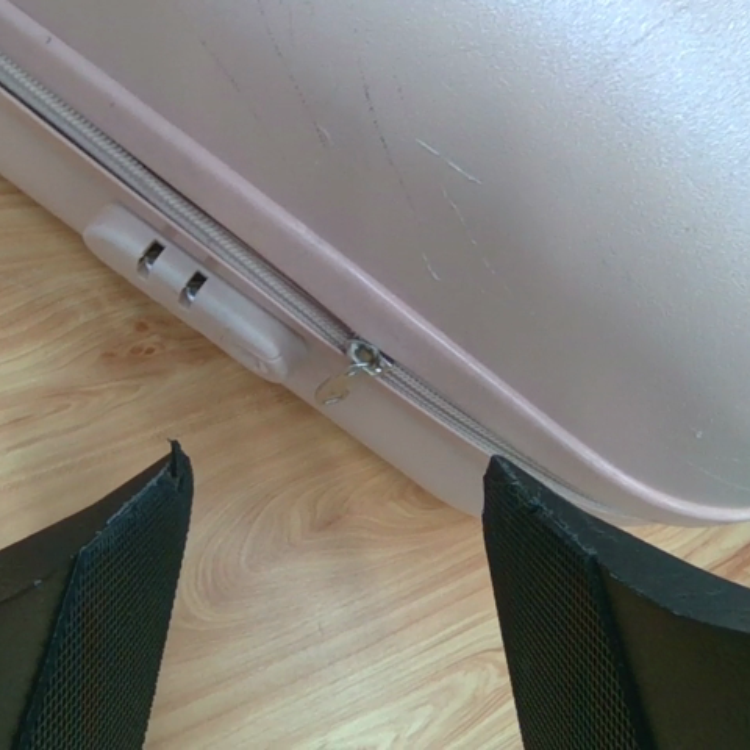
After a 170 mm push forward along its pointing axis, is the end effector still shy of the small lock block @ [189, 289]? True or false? false
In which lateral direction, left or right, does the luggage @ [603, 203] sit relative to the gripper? right
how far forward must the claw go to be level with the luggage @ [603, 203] 3.4 cm
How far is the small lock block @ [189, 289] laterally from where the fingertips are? left: 4.9 cm
